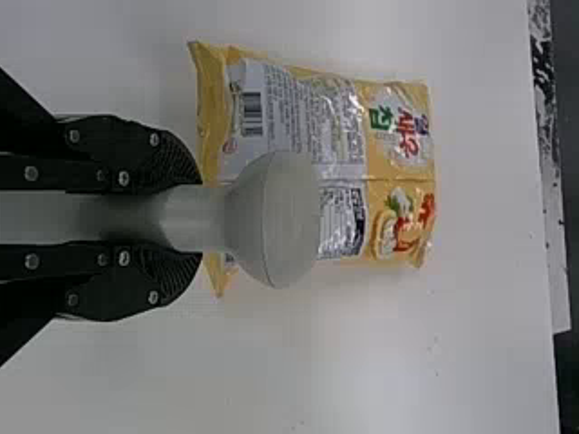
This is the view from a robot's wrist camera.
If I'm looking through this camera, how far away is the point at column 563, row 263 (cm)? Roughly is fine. 174 centimeters
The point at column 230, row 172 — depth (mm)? 287 millimeters
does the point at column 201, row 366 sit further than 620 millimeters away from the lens no
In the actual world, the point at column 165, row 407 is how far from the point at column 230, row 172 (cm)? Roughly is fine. 18 centimeters
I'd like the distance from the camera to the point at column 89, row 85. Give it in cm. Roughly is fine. 30 centimeters
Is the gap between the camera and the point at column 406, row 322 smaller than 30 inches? yes
